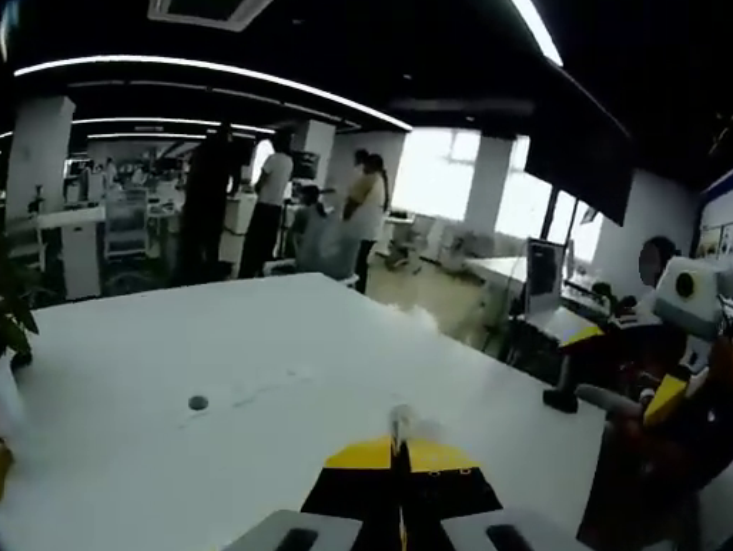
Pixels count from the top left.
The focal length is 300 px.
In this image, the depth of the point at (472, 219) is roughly 4.82m.
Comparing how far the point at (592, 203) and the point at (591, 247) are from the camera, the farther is the point at (591, 247).
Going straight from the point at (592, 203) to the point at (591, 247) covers 3.79m.
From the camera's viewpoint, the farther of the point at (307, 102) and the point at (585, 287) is the point at (307, 102).
